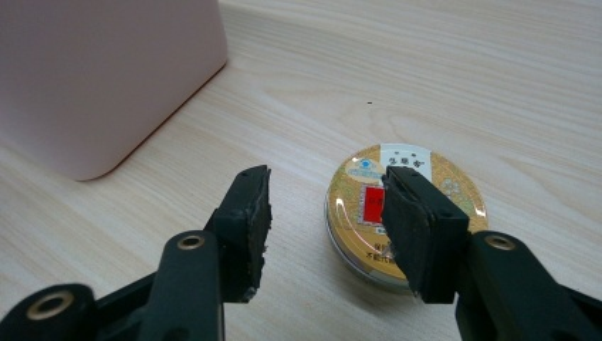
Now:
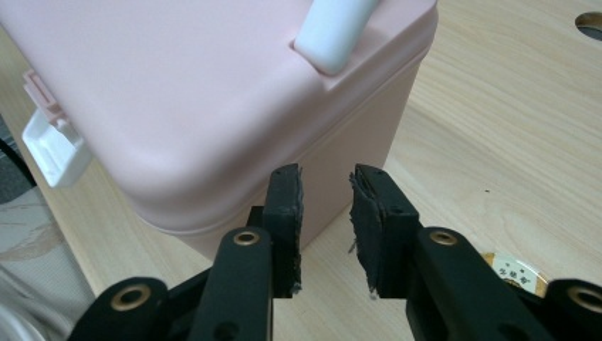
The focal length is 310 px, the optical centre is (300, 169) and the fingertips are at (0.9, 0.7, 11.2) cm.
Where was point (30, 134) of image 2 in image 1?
out of view
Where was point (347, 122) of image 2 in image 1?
out of view
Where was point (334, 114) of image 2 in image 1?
out of view
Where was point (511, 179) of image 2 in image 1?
[392, 87]
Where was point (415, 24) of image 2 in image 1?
out of view
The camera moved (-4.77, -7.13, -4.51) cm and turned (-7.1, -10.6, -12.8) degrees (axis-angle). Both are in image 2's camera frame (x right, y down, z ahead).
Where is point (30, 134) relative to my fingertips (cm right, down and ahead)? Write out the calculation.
In image 1: out of view, so can't triangulate
Depth ≈ 16.0 cm
Right of the camera ≈ -14.1 cm
Down from the camera ≈ -1.9 cm
Offset = (right, down, depth) − fingertips = (-14.1, -1.9, 16.0) − (0.9, 0.7, 11.2) = (-15.0, -2.6, 4.8) cm
Would the fingertips close on that exact spot? no
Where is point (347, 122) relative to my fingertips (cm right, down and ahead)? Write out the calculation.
In image 1: out of view, so can't triangulate
Depth ≈ 11.2 cm
Right of the camera = (x − centre x) × depth ÷ focal length = (347 − 300) × 11.2 ÷ 310 = 1.7 cm
Down from the camera = (y − centre y) × depth ÷ focal length = (122 − 169) × 11.2 ÷ 310 = -1.7 cm
Offset = (right, down, depth) − fingertips = (1.7, -1.7, 11.2) − (0.9, 0.7, 11.2) = (0.8, -2.4, 0.0) cm
Would the fingertips close on that exact spot? no
